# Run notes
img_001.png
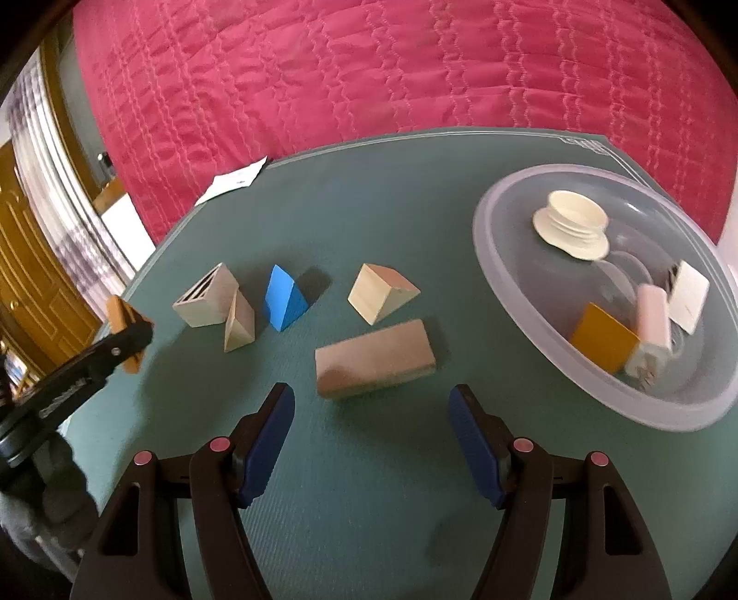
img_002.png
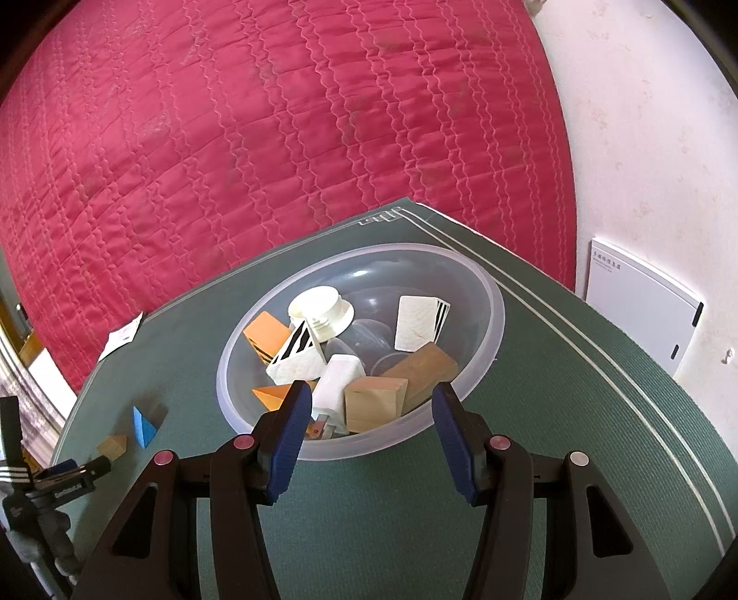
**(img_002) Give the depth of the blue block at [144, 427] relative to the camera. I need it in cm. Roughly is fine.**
19

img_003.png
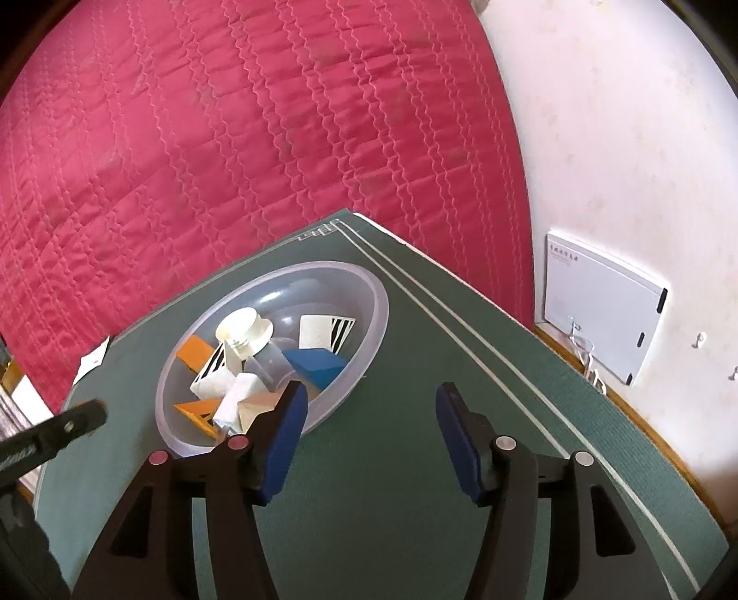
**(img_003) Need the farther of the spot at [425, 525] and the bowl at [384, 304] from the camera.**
bowl at [384, 304]

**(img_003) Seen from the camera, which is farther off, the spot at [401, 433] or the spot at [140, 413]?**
spot at [140, 413]

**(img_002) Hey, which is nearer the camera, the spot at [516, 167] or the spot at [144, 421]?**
spot at [144, 421]

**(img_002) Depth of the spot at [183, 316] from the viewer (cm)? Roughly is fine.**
42

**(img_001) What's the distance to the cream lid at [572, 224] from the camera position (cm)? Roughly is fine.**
15

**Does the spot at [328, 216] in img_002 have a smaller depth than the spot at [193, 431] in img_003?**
No

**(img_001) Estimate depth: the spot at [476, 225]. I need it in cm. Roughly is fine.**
16

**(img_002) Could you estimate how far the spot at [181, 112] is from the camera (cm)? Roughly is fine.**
34

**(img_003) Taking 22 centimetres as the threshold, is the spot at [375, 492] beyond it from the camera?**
No

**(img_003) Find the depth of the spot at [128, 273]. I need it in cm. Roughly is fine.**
44

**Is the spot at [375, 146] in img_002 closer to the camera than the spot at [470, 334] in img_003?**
No

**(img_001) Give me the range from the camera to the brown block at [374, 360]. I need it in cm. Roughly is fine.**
14

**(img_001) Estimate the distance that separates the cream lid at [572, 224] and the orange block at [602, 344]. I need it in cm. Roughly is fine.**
10

